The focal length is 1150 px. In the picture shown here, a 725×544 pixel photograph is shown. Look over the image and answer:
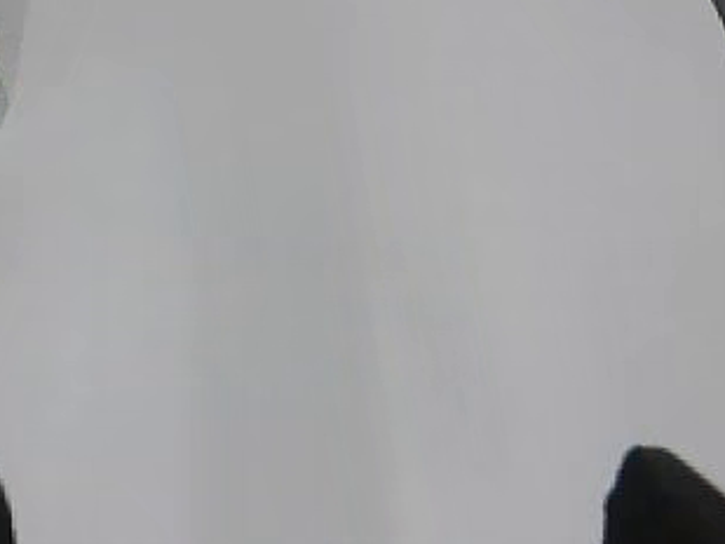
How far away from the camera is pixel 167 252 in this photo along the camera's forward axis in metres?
0.441

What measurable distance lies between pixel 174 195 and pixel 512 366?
0.152 m

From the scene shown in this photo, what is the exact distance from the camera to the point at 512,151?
489 millimetres

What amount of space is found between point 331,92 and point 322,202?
0.225 ft

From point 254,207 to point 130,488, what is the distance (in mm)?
135

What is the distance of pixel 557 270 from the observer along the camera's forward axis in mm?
445

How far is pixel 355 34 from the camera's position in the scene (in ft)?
1.765

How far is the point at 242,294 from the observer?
1.407 ft

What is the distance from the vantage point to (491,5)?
0.557 meters

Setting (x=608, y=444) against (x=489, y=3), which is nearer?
(x=608, y=444)

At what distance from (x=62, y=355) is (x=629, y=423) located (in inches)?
7.88

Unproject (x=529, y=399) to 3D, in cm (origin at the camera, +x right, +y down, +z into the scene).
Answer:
(5.8, 4.5, 40.4)

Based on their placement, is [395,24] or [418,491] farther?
[395,24]

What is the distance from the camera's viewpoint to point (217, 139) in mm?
485

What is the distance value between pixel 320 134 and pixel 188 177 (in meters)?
0.060

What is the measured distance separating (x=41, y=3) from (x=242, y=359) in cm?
23.2

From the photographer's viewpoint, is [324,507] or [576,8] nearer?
[324,507]

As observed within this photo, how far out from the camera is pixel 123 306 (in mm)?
422

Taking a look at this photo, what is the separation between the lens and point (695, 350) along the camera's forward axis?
0.422 metres

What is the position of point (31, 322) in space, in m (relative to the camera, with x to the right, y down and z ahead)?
(-0.120, 0.018, 0.415)

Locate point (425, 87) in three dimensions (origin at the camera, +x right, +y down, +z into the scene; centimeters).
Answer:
(2.8, -8.2, 51.4)
